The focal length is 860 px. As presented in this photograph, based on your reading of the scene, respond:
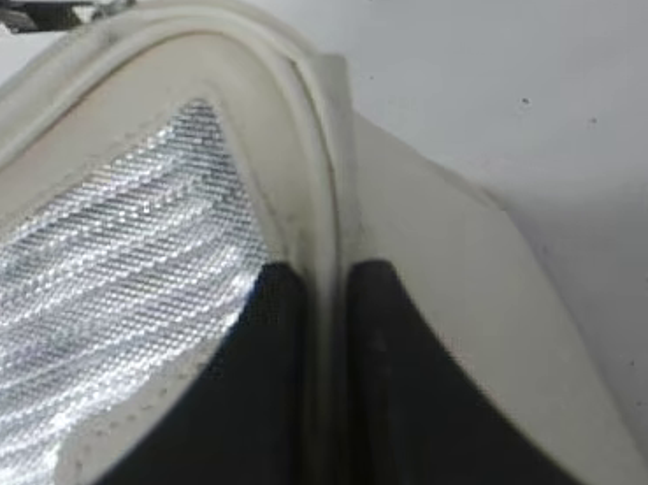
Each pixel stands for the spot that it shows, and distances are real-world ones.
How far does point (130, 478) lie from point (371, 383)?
0.085 ft

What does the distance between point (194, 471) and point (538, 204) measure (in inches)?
7.78

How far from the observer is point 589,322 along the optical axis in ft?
0.80

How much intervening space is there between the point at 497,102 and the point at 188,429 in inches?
8.12

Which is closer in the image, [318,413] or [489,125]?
[318,413]

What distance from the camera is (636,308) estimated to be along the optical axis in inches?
9.34

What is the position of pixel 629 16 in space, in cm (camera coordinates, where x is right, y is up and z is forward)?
(9.1, 6.7, 25.1)

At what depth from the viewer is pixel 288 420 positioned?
8.5 centimetres

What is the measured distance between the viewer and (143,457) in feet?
0.25

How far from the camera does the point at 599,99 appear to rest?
0.25 metres

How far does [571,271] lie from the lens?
9.72 inches

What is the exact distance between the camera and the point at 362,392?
3.56 inches

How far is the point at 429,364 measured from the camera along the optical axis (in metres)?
0.09

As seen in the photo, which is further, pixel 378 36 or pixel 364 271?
pixel 378 36

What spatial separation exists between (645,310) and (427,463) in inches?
7.07

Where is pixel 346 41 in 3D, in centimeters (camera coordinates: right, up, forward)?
(0.8, 7.1, 29.7)

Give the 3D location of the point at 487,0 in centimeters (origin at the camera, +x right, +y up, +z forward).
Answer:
(5.3, 7.9, 27.5)

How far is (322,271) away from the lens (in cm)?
11.3

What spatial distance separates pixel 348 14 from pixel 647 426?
16.3cm

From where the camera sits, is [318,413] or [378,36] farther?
[378,36]
